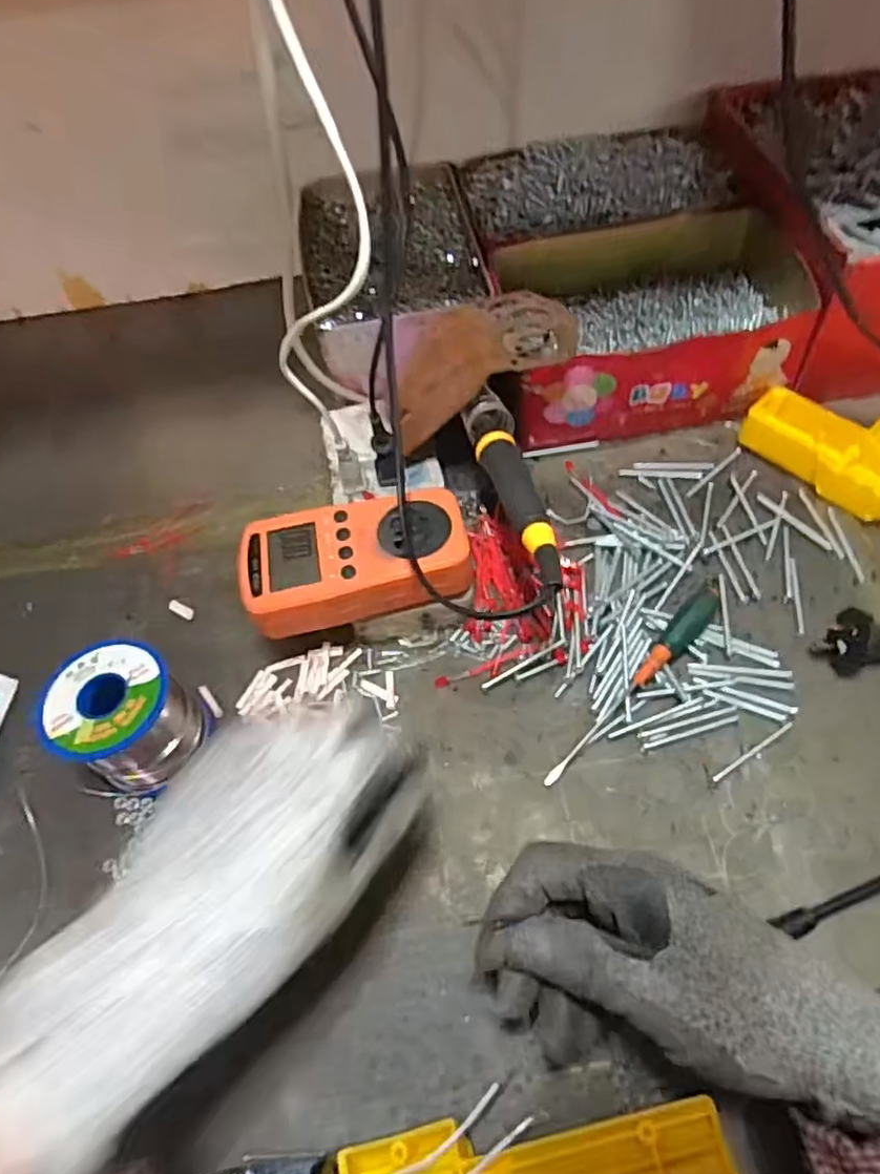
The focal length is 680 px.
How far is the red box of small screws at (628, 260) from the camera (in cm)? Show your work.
Edges: (517, 381), (811, 330)
Real size across the view ≈ 22.6 cm
Size in the image = √((811 − 517)² + (381 − 330)²) = 298 px
Distance = focal length × real size / size in the image = 680 × 22.6 / 298 = 51.6 cm
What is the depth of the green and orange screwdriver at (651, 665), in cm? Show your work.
Edges: (716, 585), (549, 786)
Real size across the view ≈ 14.7 cm
Size in the image = √((716 − 549)² + (786 − 585)²) = 261 px
Distance = focal length × real size / size in the image = 680 × 14.7 / 261 = 38.3 cm
